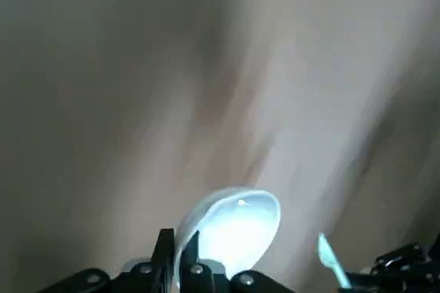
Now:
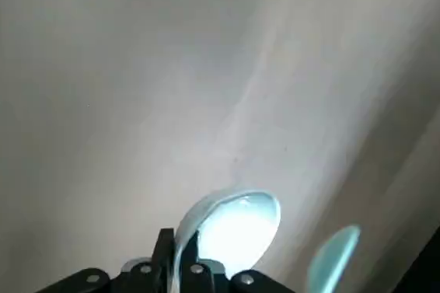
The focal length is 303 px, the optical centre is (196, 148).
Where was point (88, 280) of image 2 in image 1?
on the gripper
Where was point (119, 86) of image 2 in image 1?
[168, 127]
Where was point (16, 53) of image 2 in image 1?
[95, 110]
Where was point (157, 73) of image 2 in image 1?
[197, 114]
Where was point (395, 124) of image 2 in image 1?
[394, 135]
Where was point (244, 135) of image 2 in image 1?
[265, 157]
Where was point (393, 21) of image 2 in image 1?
[386, 49]
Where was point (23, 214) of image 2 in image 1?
[93, 236]
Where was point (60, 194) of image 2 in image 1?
[121, 217]
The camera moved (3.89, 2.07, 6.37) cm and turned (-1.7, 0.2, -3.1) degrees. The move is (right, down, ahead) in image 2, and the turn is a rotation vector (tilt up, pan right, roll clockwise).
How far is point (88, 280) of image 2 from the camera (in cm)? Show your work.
Match in image 1: it moves with the camera, so can't triangulate
Depth by eye ≈ 10.2 cm
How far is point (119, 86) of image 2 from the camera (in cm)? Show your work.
Match in image 1: (168, 127)
Lens distortion: small
Corrected for the turn = (168, 127) rotated by (1.7, -0.2, 3.1) degrees = (168, 116)
Disparity in x = 168 - 119 = 49 px
Pixels from centre = 168 - 196 = -28 px
Depth = (focal length * move right - pixels from centre * move ahead) / disparity = (303 * 3.89 - (-28) * 6.37) / 49 = (1178.67 - (-178.36)) / 49 = 1357.03 / 49 = 27.7 cm
